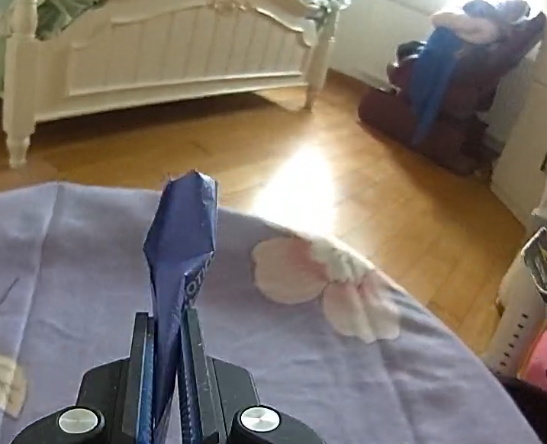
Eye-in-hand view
the spot at (x=342, y=275) depth from viewpoint ... 369 millimetres
foreground pick, the spot at (x=534, y=401) vs the spot at (x=393, y=331) ... The spot at (x=393, y=331)
camera proximity the spot at (x=371, y=423) vs the spot at (x=333, y=178) ... The spot at (x=371, y=423)
range to the spot at (x=294, y=125) ... 2357 millimetres
the spot at (x=249, y=223) depth from viewpoint ... 377 millimetres
the spot at (x=371, y=423) → the spot at (x=342, y=275) length ... 128 millimetres
